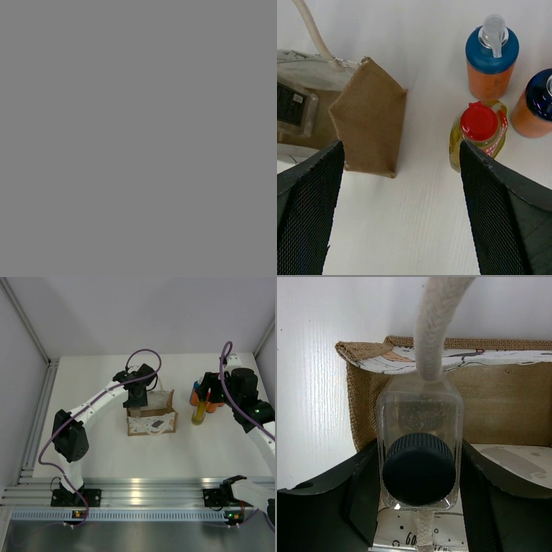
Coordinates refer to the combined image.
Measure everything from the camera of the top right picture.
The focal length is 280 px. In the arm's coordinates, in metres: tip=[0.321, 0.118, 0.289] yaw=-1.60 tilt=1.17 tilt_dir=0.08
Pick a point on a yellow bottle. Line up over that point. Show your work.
Yellow bottle: at (479, 134)
Going straight down, the gripper lands at: (446, 172)
Gap right in the image ≈ 0.044 m
Gap up in the image ≈ 0.017 m
Image right, in the arm's axes = (cos(yaw), sin(yaw)) = (cos(-1.60), sin(-1.60)) = (-0.029, -1.000)
Image up, in the arm's axes = (-sin(yaw), cos(yaw)) = (1.000, -0.029)
Move = gap right · image right + gap up · image up = 0.044 · (-0.029, -1.000) + 0.017 · (1.000, -0.029) = (0.016, -0.044) m
Goal = tip + move = (0.321, 0.118) + (0.016, -0.044) = (0.337, 0.074) m
Length of the move = √(0.016² + (-0.044)²) = 0.047 m
Lined up to begin with (within 0.02 m)? 0.047 ≥ 0.02, so no
